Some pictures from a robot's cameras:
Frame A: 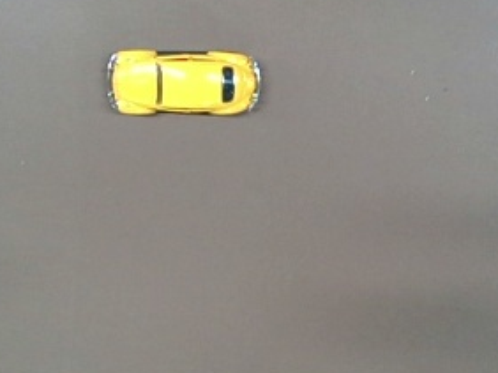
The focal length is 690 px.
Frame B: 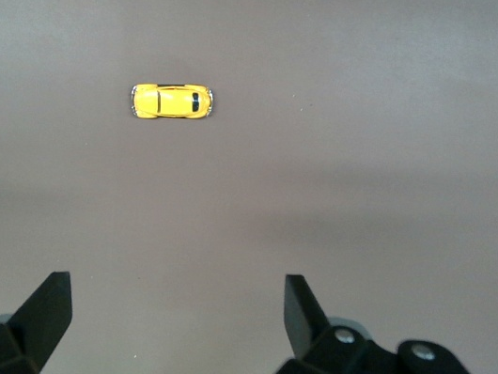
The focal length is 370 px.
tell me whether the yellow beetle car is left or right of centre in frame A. left
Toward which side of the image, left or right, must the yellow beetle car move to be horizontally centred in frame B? right
